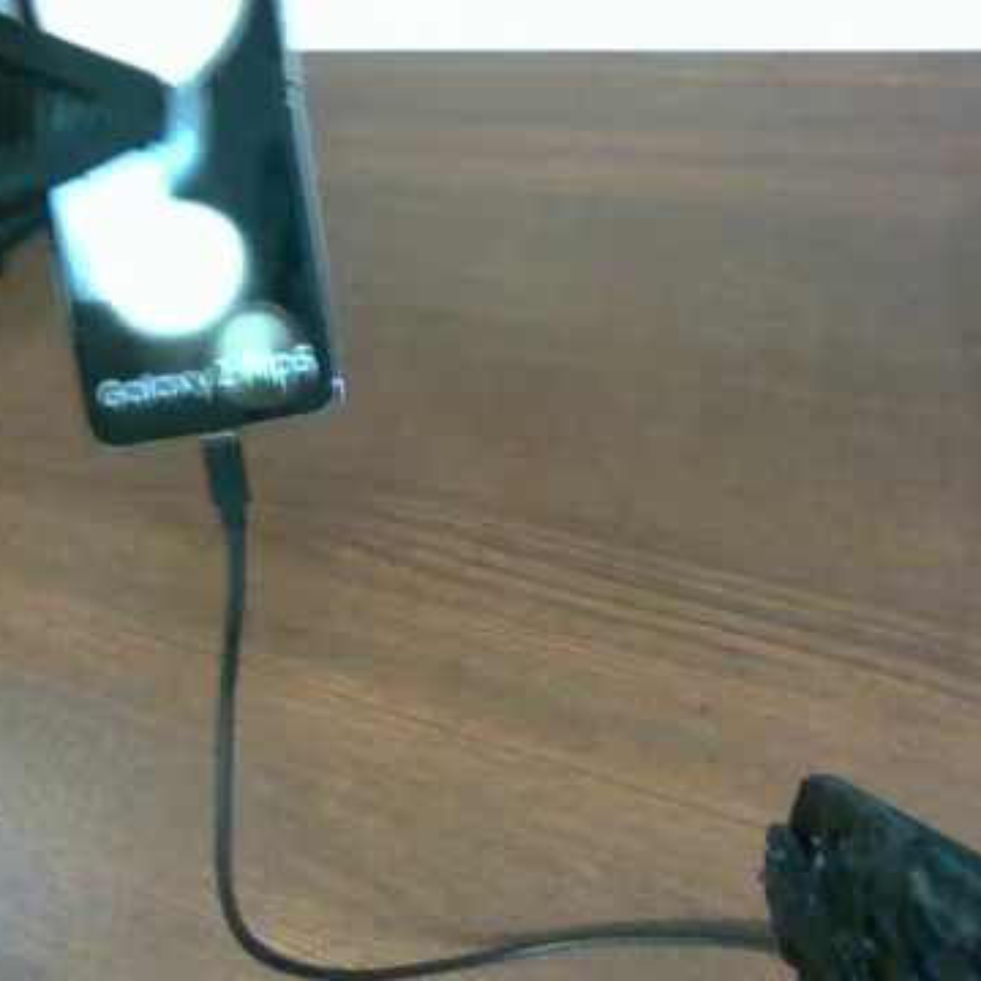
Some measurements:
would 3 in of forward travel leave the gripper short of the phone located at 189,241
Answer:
yep
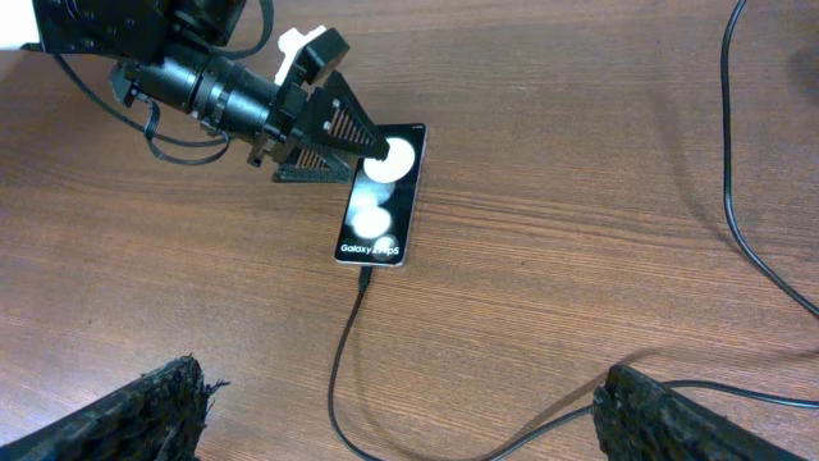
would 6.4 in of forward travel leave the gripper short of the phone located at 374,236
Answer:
yep
